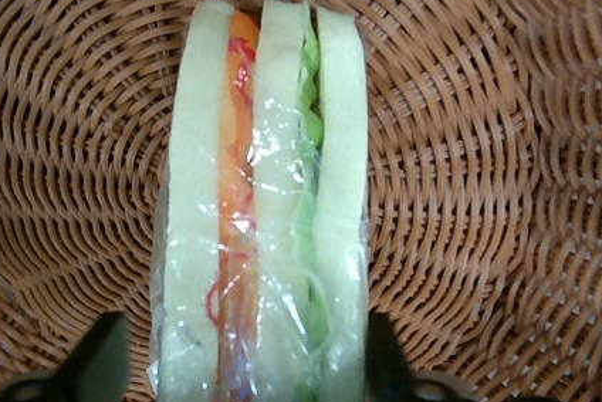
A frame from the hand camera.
<question>Once the photo is flipped left to right, which side of the frame holds the reddish-brown wicker basket seen at (16, 93), right or left?</question>
<answer>right</answer>
<question>If the reddish-brown wicker basket seen at (16, 93) were pushed directly away from the centre of the photo, which way would it move in the image, left or right?</question>
<answer>left</answer>
